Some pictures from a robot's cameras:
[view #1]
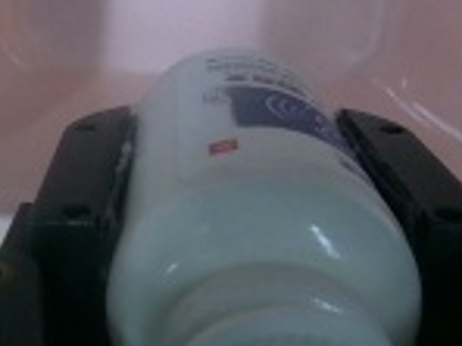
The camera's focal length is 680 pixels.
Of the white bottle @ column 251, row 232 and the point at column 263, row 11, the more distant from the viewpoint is the point at column 263, row 11.
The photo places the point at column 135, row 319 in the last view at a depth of 2.8 inches.
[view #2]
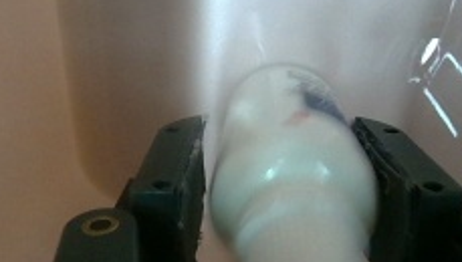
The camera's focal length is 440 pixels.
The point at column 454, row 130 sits 4.8 inches from the camera.
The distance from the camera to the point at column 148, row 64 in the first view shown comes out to 10.1 inches.
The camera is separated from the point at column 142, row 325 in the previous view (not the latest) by 2.8 inches.
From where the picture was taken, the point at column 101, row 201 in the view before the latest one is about 3.1 inches away.
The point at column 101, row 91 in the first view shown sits 10.1 inches from the camera.
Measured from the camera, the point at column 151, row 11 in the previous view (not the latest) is 9.8 inches away.
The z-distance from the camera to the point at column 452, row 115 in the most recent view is 4.7 inches.
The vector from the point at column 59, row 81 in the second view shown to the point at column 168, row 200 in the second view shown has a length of 2.6 inches.
